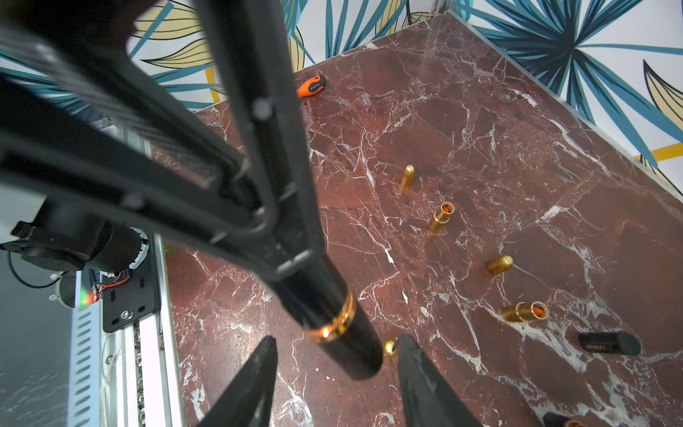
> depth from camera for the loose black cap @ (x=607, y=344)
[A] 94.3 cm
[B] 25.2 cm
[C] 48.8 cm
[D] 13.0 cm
B
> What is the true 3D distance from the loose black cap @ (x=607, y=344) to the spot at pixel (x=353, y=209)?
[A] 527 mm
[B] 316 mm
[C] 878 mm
B
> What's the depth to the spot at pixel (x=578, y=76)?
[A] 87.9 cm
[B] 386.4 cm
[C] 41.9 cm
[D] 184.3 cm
C
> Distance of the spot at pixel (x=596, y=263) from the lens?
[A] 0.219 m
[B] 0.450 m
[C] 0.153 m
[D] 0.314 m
D
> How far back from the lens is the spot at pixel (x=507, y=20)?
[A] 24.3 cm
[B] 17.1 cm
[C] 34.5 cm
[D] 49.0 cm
D
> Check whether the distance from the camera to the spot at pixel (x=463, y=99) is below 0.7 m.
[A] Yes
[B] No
A
